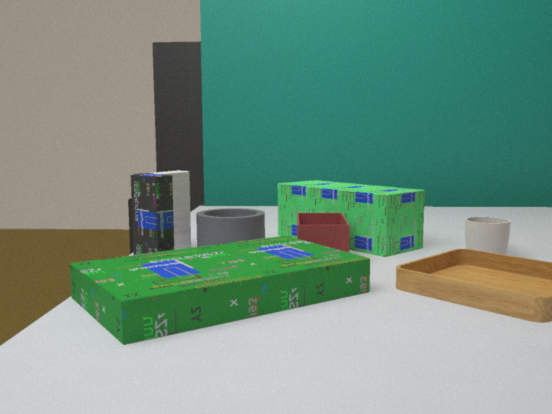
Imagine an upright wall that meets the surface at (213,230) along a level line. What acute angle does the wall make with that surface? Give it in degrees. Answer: Approximately 0°
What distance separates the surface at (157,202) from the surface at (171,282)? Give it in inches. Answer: Approximately 6.0 inches
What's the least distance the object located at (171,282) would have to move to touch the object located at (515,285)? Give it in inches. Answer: Approximately 1.3 inches
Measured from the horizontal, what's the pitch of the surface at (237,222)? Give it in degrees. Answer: Approximately 90°
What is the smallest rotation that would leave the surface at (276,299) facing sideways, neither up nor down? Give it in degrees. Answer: Approximately 0°
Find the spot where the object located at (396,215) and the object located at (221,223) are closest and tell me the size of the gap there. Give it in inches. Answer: Approximately 2.2 inches
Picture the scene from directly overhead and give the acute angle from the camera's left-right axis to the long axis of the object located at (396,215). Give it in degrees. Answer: Approximately 49°
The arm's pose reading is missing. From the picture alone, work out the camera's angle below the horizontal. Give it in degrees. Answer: Approximately 8°
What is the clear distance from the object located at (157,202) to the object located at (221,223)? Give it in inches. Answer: Approximately 4.6 inches
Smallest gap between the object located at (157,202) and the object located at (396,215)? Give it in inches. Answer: Approximately 10.1 inches
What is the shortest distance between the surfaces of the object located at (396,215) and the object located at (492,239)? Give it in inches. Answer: Approximately 2.5 inches
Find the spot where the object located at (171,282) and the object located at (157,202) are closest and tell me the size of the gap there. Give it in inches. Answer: Approximately 0.5 inches
